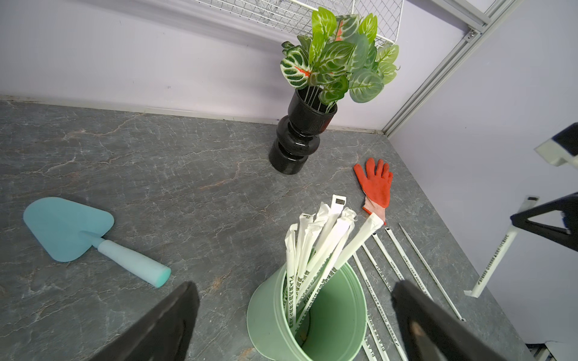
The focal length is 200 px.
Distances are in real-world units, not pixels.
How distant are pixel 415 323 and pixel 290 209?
377 mm

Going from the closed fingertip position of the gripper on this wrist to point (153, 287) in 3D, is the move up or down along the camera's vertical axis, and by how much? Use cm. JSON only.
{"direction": "down", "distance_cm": 9.7}

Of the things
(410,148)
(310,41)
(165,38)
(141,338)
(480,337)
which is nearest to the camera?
(141,338)

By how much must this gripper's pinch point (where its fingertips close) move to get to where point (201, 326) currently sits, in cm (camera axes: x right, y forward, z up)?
(-12.8, 19.2, -14.6)

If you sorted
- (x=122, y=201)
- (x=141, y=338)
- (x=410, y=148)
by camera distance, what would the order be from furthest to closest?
(x=410, y=148)
(x=122, y=201)
(x=141, y=338)

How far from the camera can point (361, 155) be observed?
0.674 meters

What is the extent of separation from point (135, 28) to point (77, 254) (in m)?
0.359

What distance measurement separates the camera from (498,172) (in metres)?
0.558

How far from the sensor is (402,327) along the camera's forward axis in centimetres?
8.9

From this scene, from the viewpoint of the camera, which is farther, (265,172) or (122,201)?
(265,172)

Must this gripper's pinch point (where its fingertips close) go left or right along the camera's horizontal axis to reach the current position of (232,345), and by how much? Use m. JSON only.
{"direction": "left", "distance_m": 0.084}

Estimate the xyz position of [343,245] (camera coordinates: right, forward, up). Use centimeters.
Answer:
(5.4, 21.2, -6.6)

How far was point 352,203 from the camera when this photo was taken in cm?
53.6

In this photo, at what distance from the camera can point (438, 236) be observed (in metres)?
0.595

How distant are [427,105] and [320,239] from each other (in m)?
0.737

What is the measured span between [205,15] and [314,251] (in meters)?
0.436

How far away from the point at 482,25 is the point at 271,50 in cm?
59.7

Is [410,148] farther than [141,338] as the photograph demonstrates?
Yes

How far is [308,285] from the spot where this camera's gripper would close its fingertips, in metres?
0.146

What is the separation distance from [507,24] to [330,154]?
0.570 metres

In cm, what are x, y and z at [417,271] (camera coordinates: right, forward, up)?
(30.5, 49.1, -21.2)

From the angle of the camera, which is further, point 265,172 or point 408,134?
point 408,134

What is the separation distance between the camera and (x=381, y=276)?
44.4cm

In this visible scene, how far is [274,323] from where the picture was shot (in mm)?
208

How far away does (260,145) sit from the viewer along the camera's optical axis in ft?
1.723

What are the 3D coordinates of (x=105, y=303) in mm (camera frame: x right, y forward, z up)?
(-243, 265, -153)

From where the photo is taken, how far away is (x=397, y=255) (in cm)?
49.5
